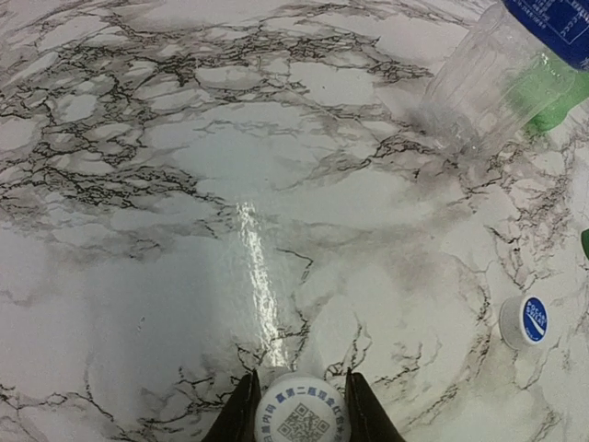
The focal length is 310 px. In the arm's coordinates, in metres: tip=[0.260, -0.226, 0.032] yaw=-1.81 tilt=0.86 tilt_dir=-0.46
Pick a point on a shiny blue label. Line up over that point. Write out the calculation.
Shiny blue label: at (535, 312)
Spot straight below the gripper: (303, 388)
Offset right in the picture: about 0.131 m
Offset up in the picture: about 0.019 m
Picture right, in the arm's axes = (cos(yaw), sin(yaw)) = (cos(-1.81), sin(-1.81)) = (-0.237, -0.972)
Picture up, in the arm's axes = (-sin(yaw), cos(yaw)) = (0.972, -0.237)
Move = offset right * picture right + offset up * picture up = 0.131 * (-0.237, -0.972) + 0.019 * (0.972, -0.237) = (-0.013, -0.132) m
Goal = tip + move = (0.260, -0.226) + (-0.013, -0.132) = (0.247, -0.358) m
Distance to move = sqrt((-0.013)^2 + (-0.132)^2) = 0.133 m
Lined up before the move (within 0.02 m)? 0.133 >= 0.02, so no
